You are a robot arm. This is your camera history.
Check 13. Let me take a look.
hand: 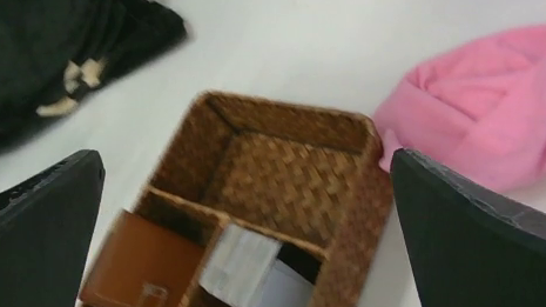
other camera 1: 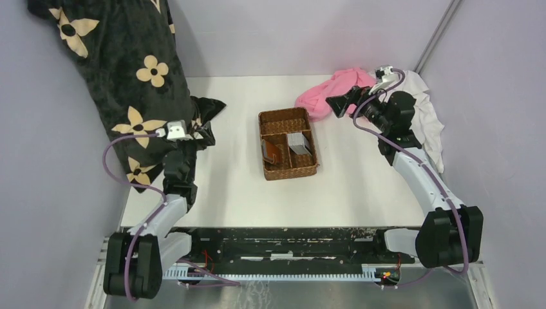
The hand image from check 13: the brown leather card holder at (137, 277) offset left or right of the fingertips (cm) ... left 9
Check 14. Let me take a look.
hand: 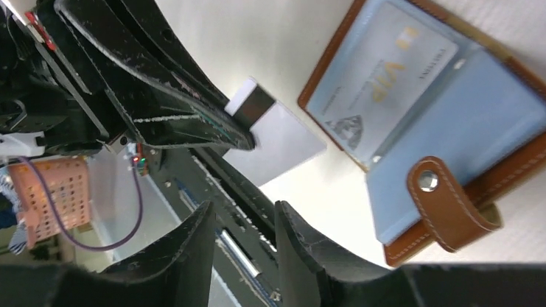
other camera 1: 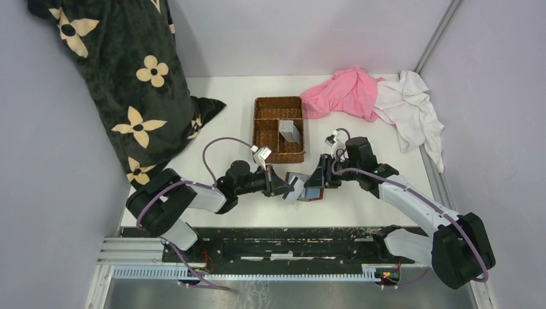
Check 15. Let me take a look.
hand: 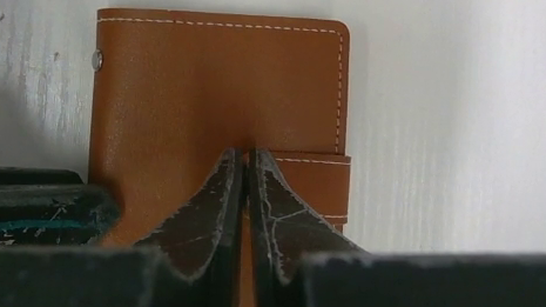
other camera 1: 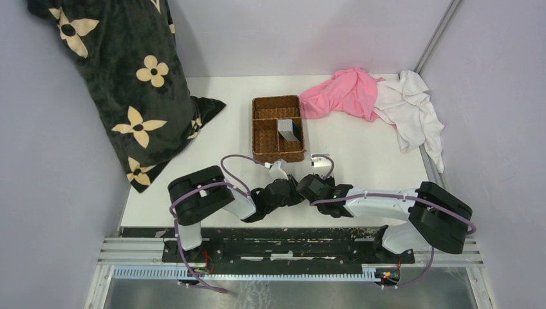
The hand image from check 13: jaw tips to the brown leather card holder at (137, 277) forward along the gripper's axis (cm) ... 7
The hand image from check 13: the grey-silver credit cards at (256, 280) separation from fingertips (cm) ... 24
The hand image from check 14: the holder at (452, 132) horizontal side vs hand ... right
